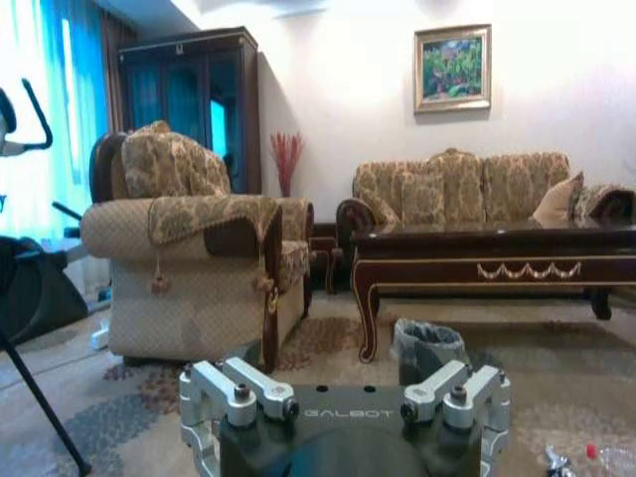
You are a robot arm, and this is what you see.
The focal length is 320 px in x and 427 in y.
**Relative to the camera, is point (232,142) farther off than the table at (496,269)? Answer yes or no.**
yes

**whether point (324,344) is farther from the viewer than point (524,33)
Answer yes or no.**
no

**How far away from the viewer does point (83,115) sit, in feet?**
11.2 feet

**Estimate how far from the lens point (22,42) is. (in feet)**
9.4 feet

